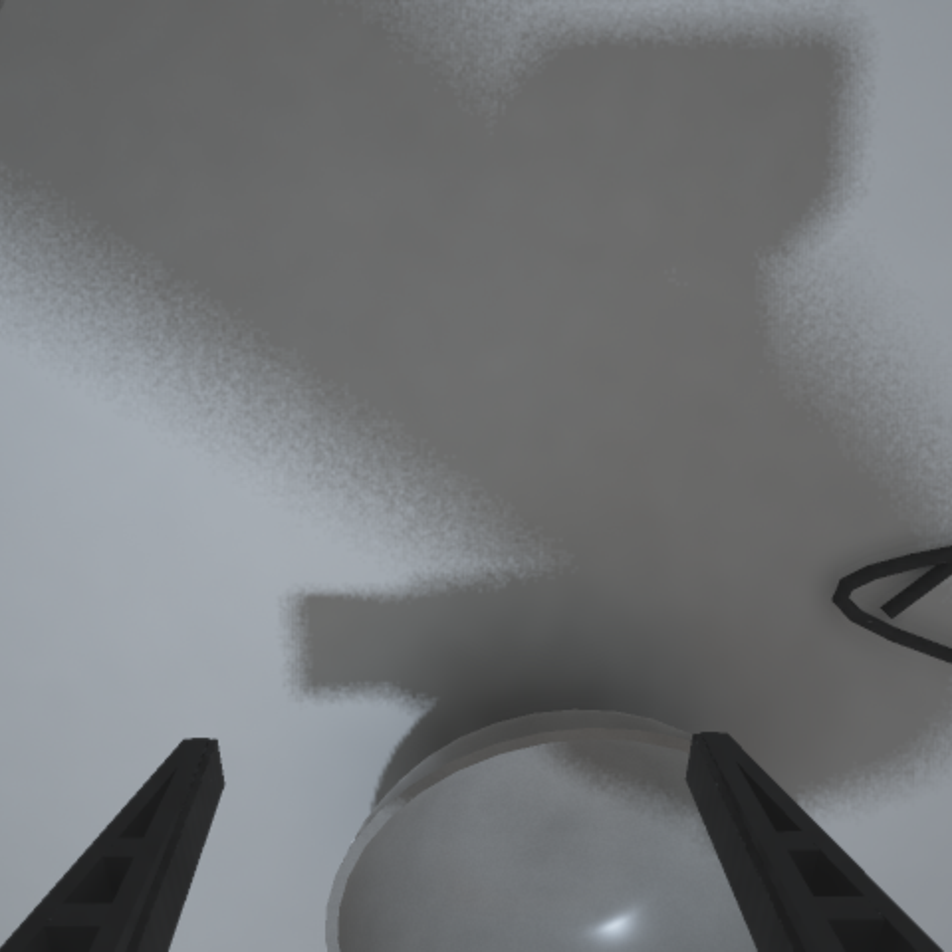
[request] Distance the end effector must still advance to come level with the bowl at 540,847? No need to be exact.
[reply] The bowl: 49 mm.
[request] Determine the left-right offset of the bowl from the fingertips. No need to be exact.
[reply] Roughly 27 mm to the right.
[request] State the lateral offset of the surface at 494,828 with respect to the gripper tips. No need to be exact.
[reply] It comes to 14 mm to the right.
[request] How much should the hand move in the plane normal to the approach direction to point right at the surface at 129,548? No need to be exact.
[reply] 77 mm to the left and 13 mm up to line up with the surface at 129,548.
